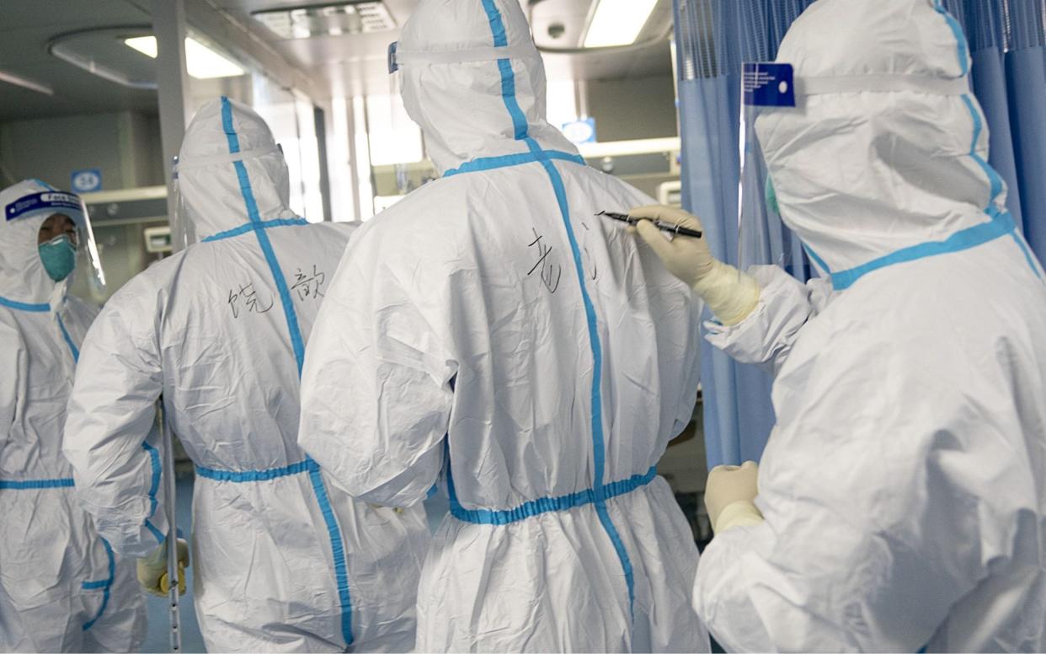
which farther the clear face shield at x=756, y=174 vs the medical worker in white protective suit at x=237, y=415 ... the medical worker in white protective suit
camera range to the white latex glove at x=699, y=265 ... 1.8 meters
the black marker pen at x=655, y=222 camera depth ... 1.8 meters
